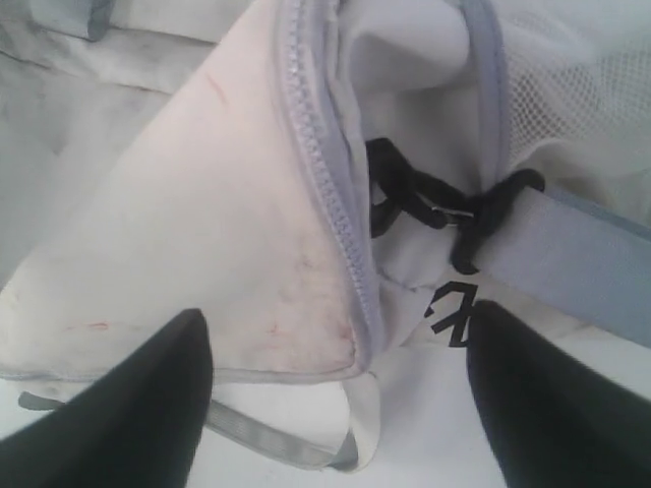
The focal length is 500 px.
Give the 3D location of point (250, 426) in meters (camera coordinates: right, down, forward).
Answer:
(-0.056, 0.156, 0.385)

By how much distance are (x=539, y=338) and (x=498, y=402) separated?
0.017 meters

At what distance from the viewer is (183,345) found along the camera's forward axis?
103 mm

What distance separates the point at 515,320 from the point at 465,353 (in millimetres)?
206

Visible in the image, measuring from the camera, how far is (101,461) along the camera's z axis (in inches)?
2.72

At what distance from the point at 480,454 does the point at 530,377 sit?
253mm

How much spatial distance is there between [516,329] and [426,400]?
23.5cm

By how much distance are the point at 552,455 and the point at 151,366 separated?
6.9 centimetres

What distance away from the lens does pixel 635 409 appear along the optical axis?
7.2 centimetres

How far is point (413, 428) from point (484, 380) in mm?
237

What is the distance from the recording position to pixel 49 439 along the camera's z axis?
2.76 inches

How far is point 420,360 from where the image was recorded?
312 mm

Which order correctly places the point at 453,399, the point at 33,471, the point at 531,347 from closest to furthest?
the point at 33,471, the point at 531,347, the point at 453,399

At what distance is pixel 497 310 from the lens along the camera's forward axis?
110mm

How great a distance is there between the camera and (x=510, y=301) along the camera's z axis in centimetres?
27.0

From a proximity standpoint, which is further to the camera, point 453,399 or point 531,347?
point 453,399

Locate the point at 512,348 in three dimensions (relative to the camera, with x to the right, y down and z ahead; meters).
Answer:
(0.035, 0.024, 0.094)

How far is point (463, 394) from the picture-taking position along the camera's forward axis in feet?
0.996

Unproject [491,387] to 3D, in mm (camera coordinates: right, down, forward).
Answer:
(35, 34, 105)

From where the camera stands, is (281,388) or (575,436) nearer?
(575,436)

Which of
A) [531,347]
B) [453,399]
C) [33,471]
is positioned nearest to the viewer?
[33,471]

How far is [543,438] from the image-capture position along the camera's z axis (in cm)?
8.2

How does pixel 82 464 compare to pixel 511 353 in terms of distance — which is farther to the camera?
pixel 511 353
